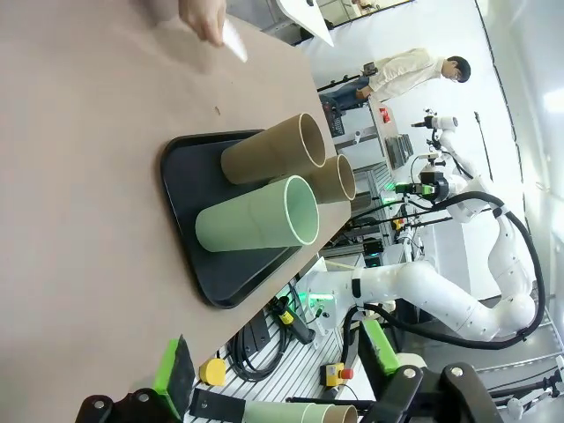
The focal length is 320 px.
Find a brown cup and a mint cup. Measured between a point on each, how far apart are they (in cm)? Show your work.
Brown cup: pixel (288, 149), depth ≈ 44.5 cm
Mint cup: pixel (277, 215), depth ≈ 35.9 cm
Offset across the image ≈ 9.5 cm
Depth offset = 44.5 − 35.9 = 8.6 cm
Distance = √(offset across the image² + depth offset²) = √(9.5² + 8.6²) = 12.8 cm
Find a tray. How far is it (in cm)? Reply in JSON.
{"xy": [195, 182], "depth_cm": 46.1}
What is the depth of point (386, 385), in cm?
8.8
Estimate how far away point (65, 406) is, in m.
0.23
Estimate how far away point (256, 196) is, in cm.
38.8
